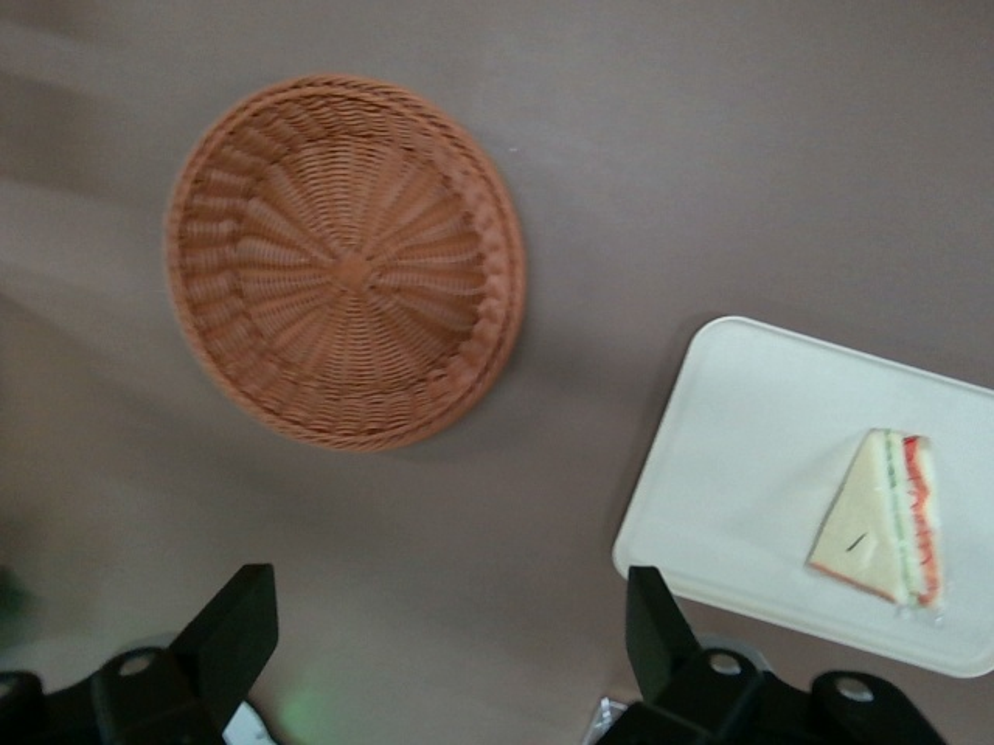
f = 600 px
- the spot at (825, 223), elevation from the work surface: 0 millimeters
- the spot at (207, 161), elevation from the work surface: 54 millimeters
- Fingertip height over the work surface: 378 millimeters
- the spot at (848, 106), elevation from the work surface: 0 millimeters
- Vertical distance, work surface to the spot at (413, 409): 37 millimeters
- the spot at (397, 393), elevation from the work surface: 21 millimeters
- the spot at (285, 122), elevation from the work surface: 38 millimeters
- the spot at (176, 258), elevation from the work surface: 54 millimeters
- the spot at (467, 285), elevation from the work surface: 15 millimeters
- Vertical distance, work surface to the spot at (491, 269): 30 millimeters
